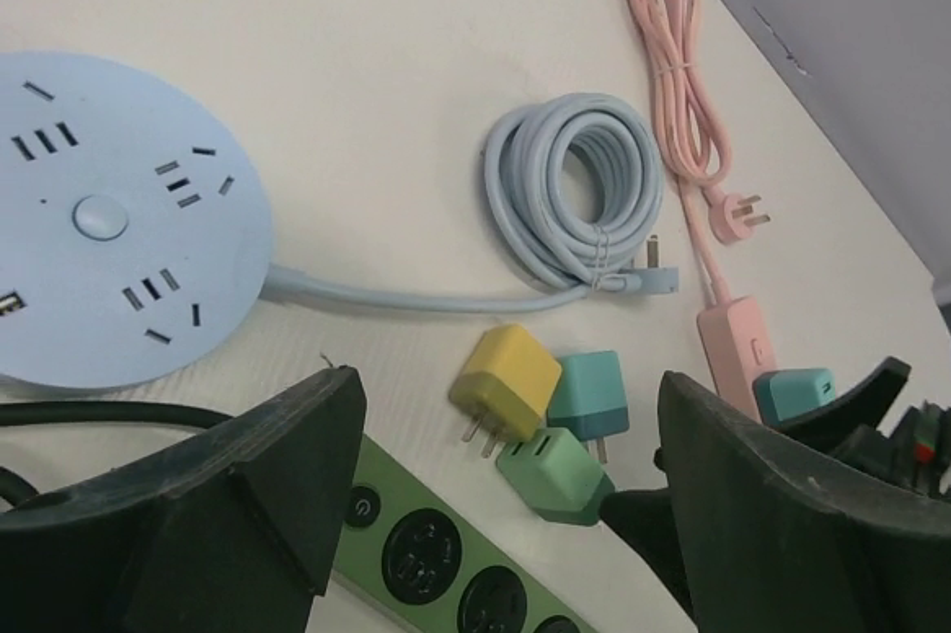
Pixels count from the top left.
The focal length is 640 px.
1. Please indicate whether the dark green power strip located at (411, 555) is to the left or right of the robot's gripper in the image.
left
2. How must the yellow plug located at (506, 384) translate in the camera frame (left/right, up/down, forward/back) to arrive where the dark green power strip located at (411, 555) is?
3.6 cm to the left / 6.2 cm down / 4.8 cm back
